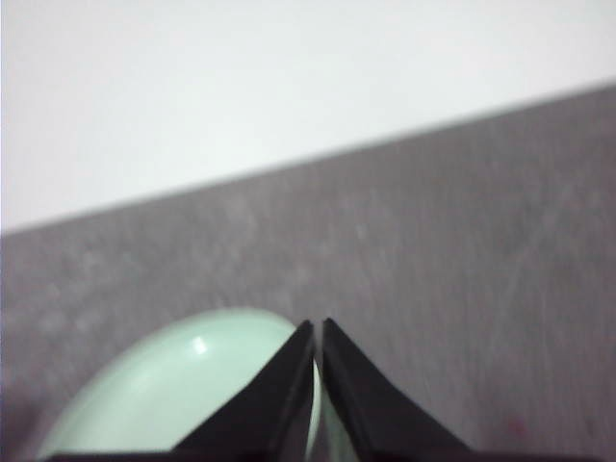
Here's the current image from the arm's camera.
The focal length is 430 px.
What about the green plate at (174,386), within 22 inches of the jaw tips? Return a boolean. True
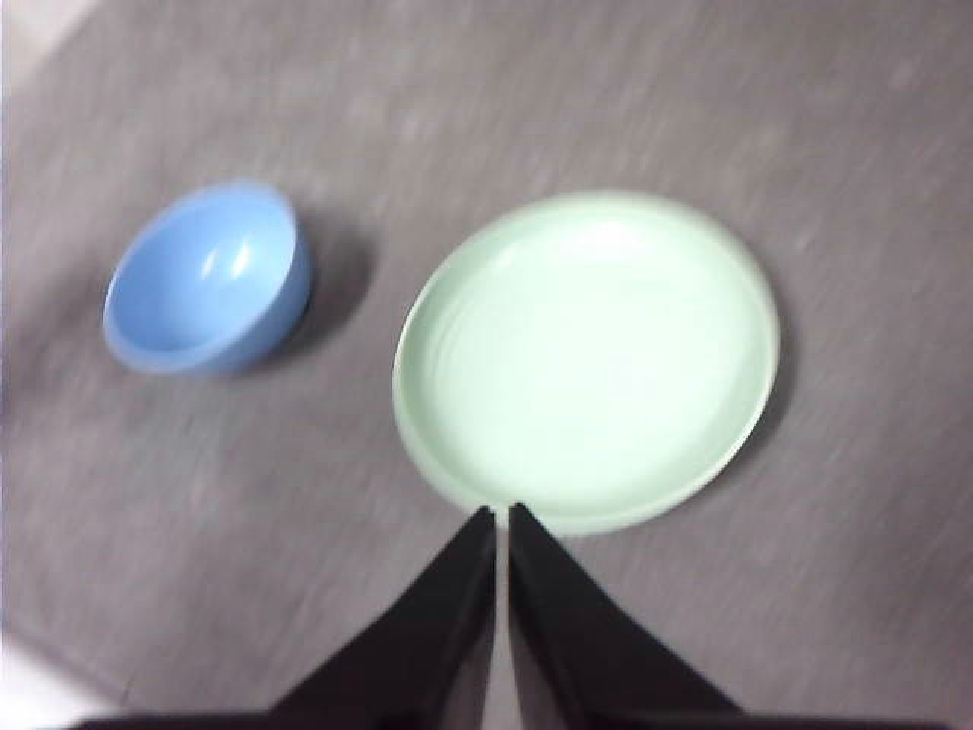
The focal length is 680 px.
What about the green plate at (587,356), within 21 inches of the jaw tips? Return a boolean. True
